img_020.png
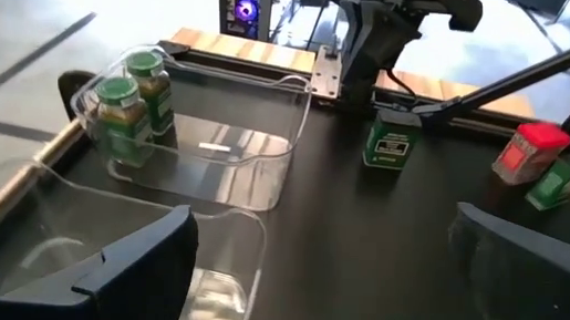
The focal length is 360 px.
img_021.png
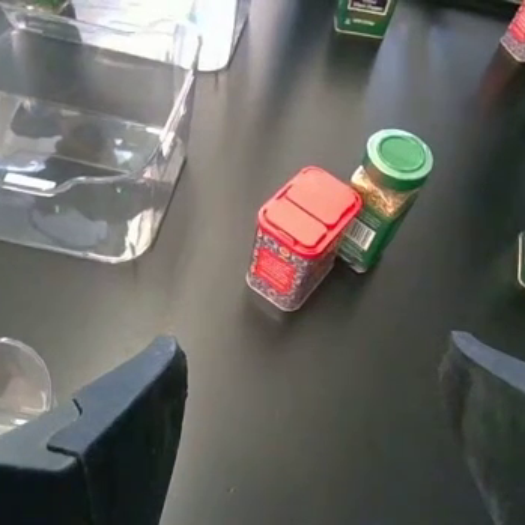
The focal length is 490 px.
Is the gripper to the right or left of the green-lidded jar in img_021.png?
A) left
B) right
A)
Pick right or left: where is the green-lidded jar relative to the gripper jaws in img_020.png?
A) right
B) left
B)
